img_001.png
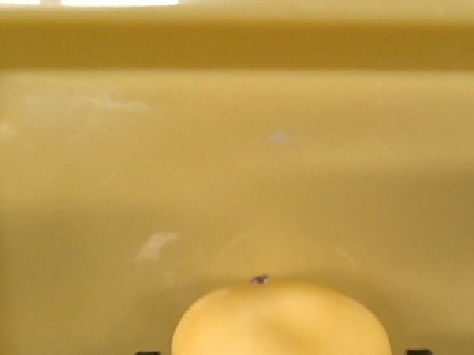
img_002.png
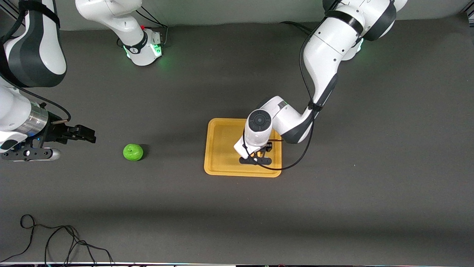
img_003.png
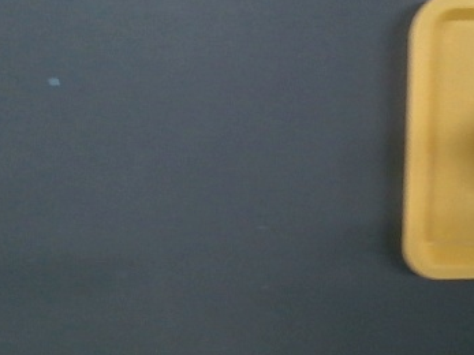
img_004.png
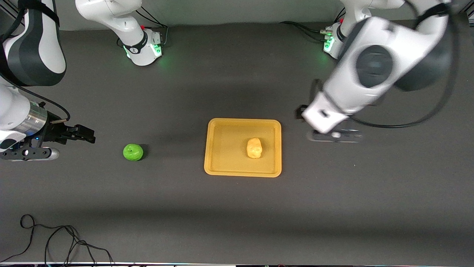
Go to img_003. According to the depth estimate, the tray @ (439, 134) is four hundred seventy-five millimetres from the camera.
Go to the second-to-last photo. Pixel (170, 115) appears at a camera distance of five hundred fifteen millimetres.
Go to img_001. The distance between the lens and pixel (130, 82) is one hundred sixty-six millimetres.
